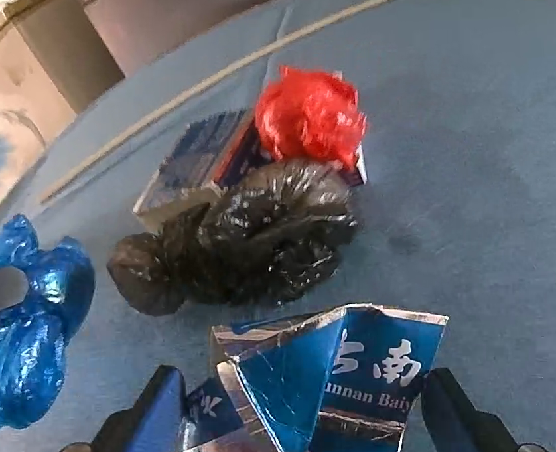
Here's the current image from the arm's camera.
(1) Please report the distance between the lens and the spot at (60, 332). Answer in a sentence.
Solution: Relative to the camera, the spot at (60, 332) sits at a depth of 17.1 centimetres.
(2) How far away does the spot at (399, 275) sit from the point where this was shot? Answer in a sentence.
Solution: Measured from the camera, the spot at (399, 275) is 17.2 centimetres away.
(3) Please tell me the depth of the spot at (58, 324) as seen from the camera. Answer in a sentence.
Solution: The photo places the spot at (58, 324) at a depth of 17.1 centimetres.
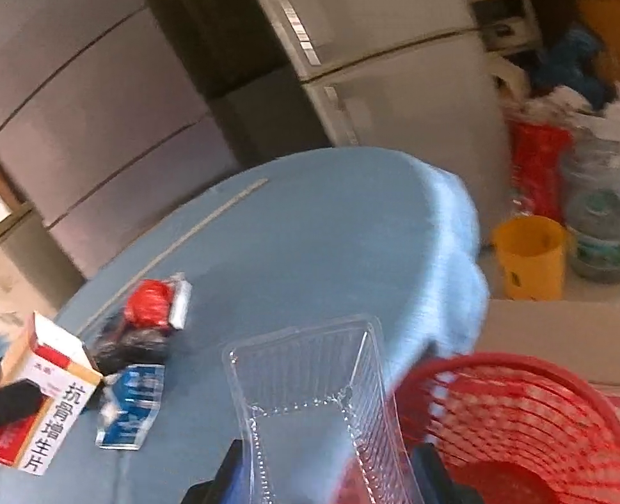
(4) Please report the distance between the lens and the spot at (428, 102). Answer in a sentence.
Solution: Relative to the camera, the spot at (428, 102) sits at a depth of 97.5 centimetres.
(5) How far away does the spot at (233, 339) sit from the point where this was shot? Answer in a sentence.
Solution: Measured from the camera, the spot at (233, 339) is 36.5 centimetres away.
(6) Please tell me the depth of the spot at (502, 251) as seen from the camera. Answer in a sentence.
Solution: The photo places the spot at (502, 251) at a depth of 87.2 centimetres.
